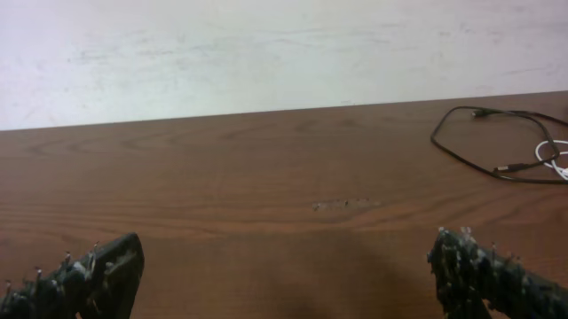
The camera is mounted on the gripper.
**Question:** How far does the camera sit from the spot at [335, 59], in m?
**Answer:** Approx. 0.564 m.

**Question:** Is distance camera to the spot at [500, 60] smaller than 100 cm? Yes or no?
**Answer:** Yes.

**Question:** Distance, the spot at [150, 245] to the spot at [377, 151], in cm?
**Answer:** Approx. 34.3 cm.

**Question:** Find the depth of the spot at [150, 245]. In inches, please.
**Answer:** Approx. 12.9 in.

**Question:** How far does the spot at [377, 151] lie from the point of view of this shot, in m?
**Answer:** Approx. 0.451 m.

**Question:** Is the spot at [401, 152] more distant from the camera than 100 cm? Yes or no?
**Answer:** No.

